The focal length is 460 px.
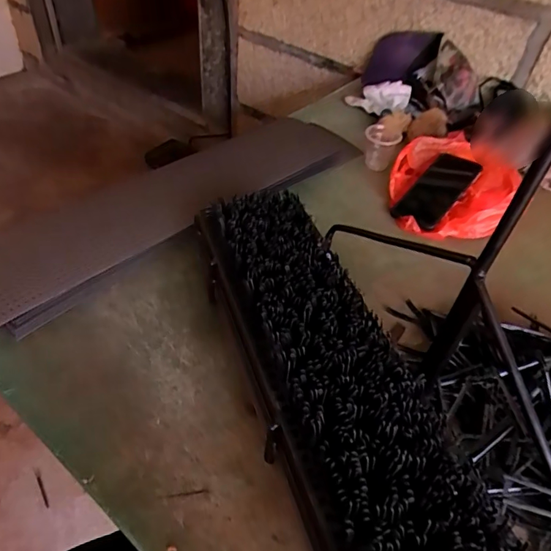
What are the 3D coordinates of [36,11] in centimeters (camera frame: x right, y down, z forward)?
(-79.4, -87.5, 152.1)

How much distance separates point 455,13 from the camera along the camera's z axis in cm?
107.5

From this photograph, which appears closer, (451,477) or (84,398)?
(451,477)

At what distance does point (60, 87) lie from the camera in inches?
75.28

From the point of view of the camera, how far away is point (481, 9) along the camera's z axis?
1.036 meters

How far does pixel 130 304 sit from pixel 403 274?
1.289ft

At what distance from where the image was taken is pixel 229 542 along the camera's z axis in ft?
1.330

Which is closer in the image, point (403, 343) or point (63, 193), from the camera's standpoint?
point (403, 343)

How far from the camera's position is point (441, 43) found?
42.81 inches

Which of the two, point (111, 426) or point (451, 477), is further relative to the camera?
point (111, 426)

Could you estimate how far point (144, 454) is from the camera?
0.451 meters

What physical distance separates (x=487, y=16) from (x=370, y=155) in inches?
18.13

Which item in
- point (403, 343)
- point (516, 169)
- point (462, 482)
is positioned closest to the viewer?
point (462, 482)

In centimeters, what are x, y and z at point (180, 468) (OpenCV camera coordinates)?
(-9.2, 18.8, 44.5)

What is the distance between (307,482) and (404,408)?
0.102 meters

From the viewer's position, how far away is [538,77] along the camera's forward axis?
1024mm

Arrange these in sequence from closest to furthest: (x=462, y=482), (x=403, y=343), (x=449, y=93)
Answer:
(x=462, y=482) → (x=403, y=343) → (x=449, y=93)

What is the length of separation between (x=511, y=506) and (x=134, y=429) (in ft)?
1.229

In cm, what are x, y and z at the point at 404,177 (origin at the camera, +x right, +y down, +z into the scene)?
(23.2, -17.7, 82.4)

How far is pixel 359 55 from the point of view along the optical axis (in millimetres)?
1334

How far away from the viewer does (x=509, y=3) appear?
0.995 meters

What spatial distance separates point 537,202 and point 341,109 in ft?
1.609

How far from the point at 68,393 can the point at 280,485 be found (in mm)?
242
